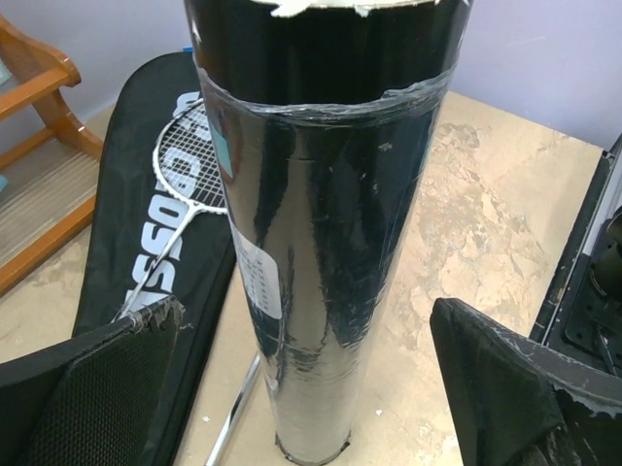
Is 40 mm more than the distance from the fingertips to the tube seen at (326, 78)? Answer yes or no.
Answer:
no
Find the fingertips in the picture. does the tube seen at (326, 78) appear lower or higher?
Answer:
higher
